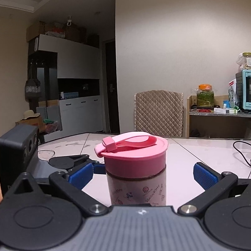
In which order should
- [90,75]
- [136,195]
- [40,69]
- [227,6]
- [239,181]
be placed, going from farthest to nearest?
1. [90,75]
2. [40,69]
3. [227,6]
4. [136,195]
5. [239,181]

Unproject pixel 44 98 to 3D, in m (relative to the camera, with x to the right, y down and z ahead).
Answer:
(-1.362, -0.435, 2.323)

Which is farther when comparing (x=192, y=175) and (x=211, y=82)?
(x=211, y=82)

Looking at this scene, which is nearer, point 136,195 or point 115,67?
point 136,195

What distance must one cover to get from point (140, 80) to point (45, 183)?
143.5 cm

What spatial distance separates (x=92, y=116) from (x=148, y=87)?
1.773 m

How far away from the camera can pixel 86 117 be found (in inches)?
109.76

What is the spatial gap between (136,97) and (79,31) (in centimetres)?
209.8

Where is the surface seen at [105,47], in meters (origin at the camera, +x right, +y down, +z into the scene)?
(-0.474, -1.678, 3.080)

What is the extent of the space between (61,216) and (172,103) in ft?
4.087

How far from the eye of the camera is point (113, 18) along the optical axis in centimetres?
225.4

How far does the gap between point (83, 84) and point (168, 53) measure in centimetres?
213.7

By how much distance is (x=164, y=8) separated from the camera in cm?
114.8

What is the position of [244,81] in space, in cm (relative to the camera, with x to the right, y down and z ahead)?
(79.4, -30.3, 79.1)

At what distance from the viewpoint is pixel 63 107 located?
2325 millimetres

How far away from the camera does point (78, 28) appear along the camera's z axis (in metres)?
2.400

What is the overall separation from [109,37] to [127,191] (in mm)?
3352

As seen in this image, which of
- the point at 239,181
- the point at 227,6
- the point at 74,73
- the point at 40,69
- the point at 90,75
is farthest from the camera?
the point at 90,75

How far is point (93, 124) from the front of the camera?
2.990 metres

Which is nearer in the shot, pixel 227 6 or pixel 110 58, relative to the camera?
pixel 227 6

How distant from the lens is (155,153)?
162 mm

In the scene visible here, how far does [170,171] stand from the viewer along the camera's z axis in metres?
0.369

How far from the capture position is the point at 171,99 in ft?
3.962
